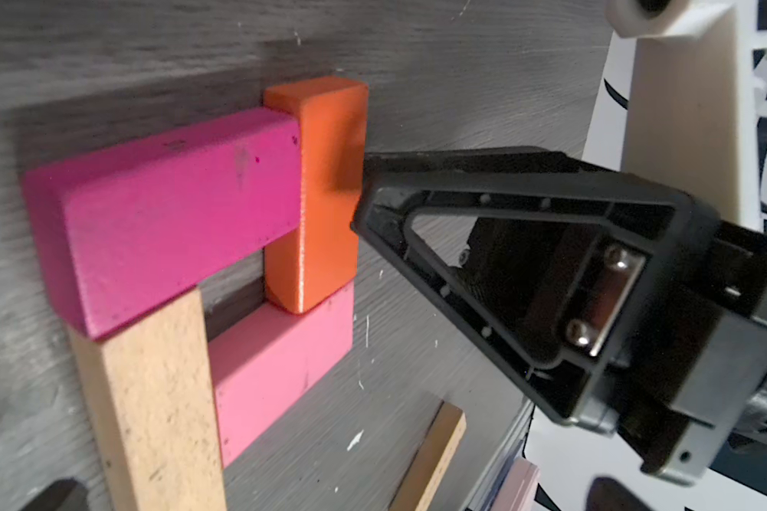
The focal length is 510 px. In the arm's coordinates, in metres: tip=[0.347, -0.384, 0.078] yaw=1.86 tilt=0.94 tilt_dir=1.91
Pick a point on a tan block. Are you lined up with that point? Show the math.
Tan block: at (160, 432)
Spot straight below the gripper: (170, 403)
Error right in the picture ≈ -0.003 m
Error up in the picture ≈ -0.006 m
Picture right, in the arm's axes = (cos(yaw), sin(yaw)) = (cos(1.86), sin(1.86)) = (-0.285, 0.958)
Picture up, in the arm's axes = (-sin(yaw), cos(yaw)) = (-0.958, -0.285)
Move = error right × picture right + error up × picture up = -0.003 × (-0.285, 0.958) + (-0.006) × (-0.958, -0.285) = (0.007, -0.001) m
New position = tip + move = (0.347, -0.384) + (0.007, -0.001) = (0.354, -0.385) m
Distance to move = √(0.007² + (-0.001)²) = 0.007 m
Lined up (within 0.02 m)? 0.007 < 0.02, so yes
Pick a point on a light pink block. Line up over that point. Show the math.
Light pink block: at (274, 384)
Spot straight below the gripper: (170, 403)
Error right in the picture ≈ 0.035 m
Error up in the picture ≈ -0.019 m (as if seen from straight overhead; perspective puts the point's pixel above the landing spot)
Picture right, in the arm's axes = (cos(yaw), sin(yaw)) = (cos(1.86), sin(1.86)) = (-0.285, 0.958)
Picture up, in the arm's axes = (-sin(yaw), cos(yaw)) = (-0.958, -0.285)
Move = error right × picture right + error up × picture up = 0.035 × (-0.285, 0.958) + (-0.019) × (-0.958, -0.285) = (0.008, 0.039) m
New position = tip + move = (0.347, -0.384) + (0.008, 0.039) = (0.355, -0.345) m
Distance to move = √(0.008² + 0.039²) = 0.040 m
Lined up before the move (within 0.02 m)? 0.040 ≥ 0.02, so no
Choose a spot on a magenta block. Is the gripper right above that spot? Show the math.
Magenta block: at (171, 217)
Spot straight below the gripper: (170, 403)
Error right in the picture ≈ 0.006 m
Error up in the picture ≈ 0.043 m
Picture right, in the arm's axes = (cos(yaw), sin(yaw)) = (cos(1.86), sin(1.86)) = (-0.285, 0.958)
Picture up, in the arm's axes = (-sin(yaw), cos(yaw)) = (-0.958, -0.285)
Move = error right × picture right + error up × picture up = 0.006 × (-0.285, 0.958) + 0.043 × (-0.958, -0.285) = (-0.043, -0.007) m
New position = tip + move = (0.347, -0.384) + (-0.043, -0.007) = (0.304, -0.391) m
Distance to move = √((-0.043)² + (-0.007)²) = 0.044 m
Lined up (within 0.02 m)? 0.044 ≥ 0.02, so no
